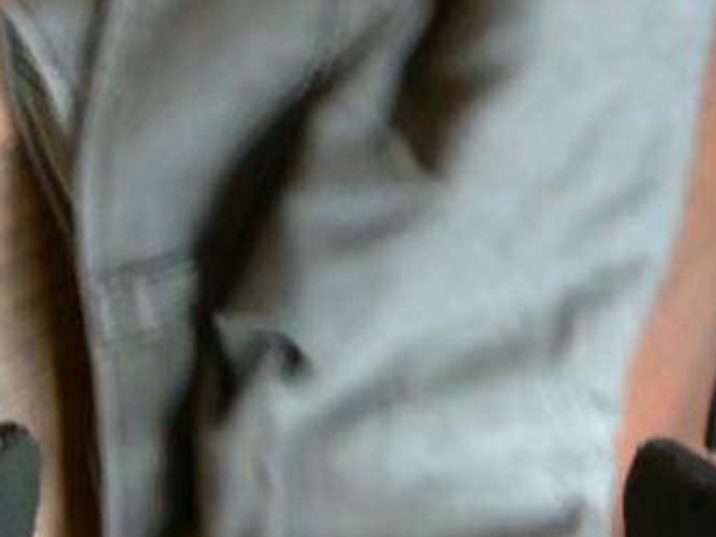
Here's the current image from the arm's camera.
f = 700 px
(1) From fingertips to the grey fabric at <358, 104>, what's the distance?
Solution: 67 mm
